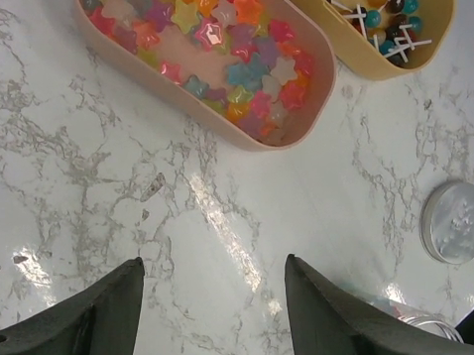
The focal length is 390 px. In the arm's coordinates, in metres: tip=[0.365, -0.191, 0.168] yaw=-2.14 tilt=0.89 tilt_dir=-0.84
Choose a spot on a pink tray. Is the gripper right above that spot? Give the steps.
Pink tray: pixel (311, 39)
Going straight down, the gripper lands at: (152, 237)
Offset right in the picture ≈ 0.116 m
Offset up in the picture ≈ 0.150 m
Picture right, in the arm's axes = (cos(yaw), sin(yaw)) = (cos(-2.14), sin(-2.14)) = (-0.539, -0.842)
Picture up, in the arm's axes = (-sin(yaw), cos(yaw)) = (0.842, -0.539)
Move = offset right × picture right + offset up × picture up = 0.116 × (-0.539, -0.842) + 0.150 × (0.842, -0.539) = (0.064, -0.179) m
Goal = tip + move = (0.365, -0.191) + (0.064, -0.179) = (0.429, -0.370) m
Distance to move = √(0.064² + (-0.179)²) = 0.190 m
Lined up (within 0.02 m)? 0.190 ≥ 0.02, so no
